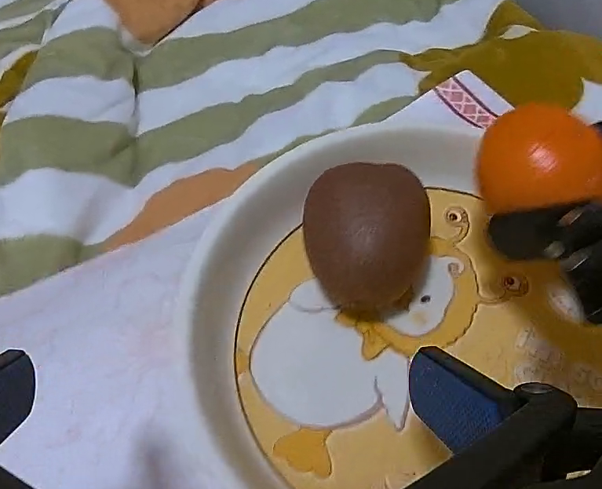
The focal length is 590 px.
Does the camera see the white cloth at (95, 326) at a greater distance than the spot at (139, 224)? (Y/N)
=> N.
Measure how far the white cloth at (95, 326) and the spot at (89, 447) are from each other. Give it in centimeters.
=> 5.6
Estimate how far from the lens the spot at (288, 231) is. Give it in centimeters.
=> 25.6
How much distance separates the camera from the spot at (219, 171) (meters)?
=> 0.507
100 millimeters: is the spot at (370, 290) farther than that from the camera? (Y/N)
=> Y.
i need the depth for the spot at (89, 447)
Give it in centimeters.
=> 21.2
